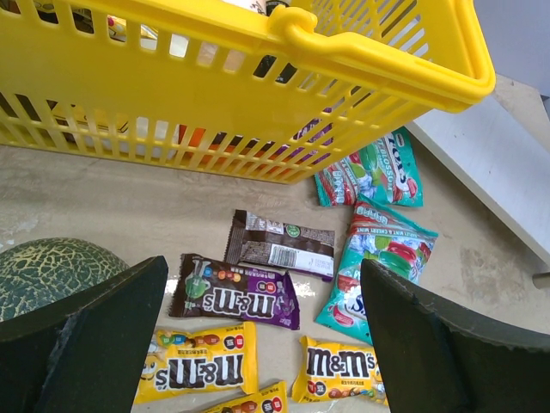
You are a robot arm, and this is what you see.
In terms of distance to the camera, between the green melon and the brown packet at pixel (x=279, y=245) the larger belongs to the brown packet.
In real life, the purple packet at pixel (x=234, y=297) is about 123mm long.
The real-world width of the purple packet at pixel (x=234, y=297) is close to 50mm.
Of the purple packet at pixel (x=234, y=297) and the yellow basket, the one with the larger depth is the purple packet.
